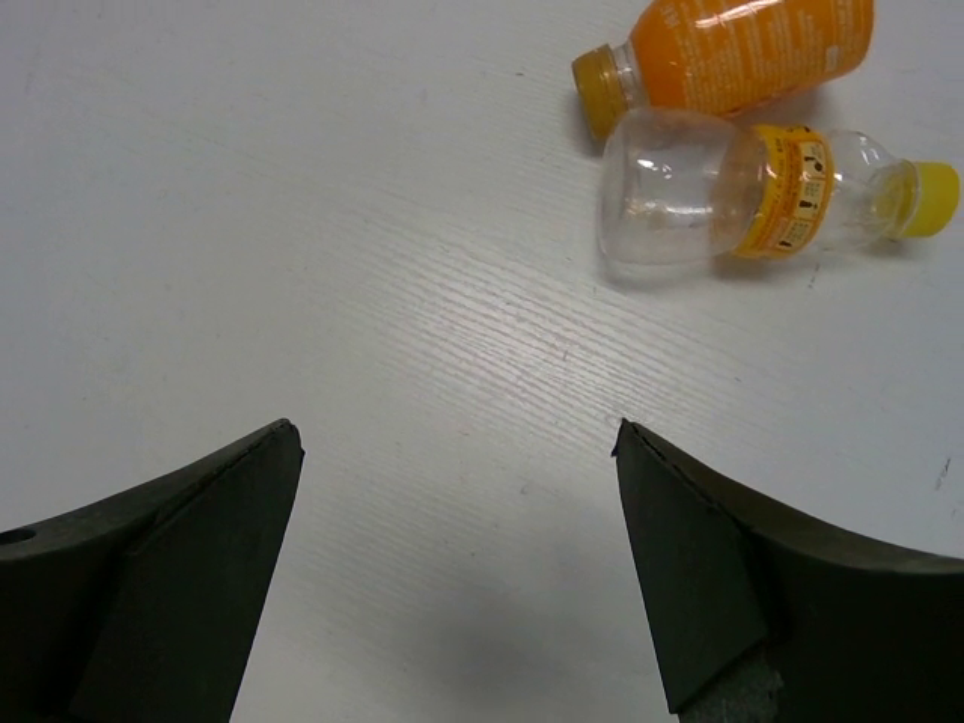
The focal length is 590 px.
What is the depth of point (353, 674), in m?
0.279
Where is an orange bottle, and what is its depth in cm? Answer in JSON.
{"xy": [711, 56], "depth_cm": 24.1}
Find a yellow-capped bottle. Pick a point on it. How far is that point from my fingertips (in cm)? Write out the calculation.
Where the fingertips would meet: at (457, 436), depth ~ 14.9 cm
Yellow-capped bottle: at (698, 187), depth ~ 23.7 cm
Ahead = object depth - fingertip depth = 23.7 - 14.9 = 8.8 cm
Right of the fingertips ~ 9.3 cm
Down from the fingertips ~ -9.0 cm
Total distance = sqrt(ahead**2 + right**2 + down**2) = sqrt(8.8**2 + 9.3**2 + (-9.0)**2) = 15.7 cm
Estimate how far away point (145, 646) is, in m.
0.084
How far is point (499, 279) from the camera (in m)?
0.297
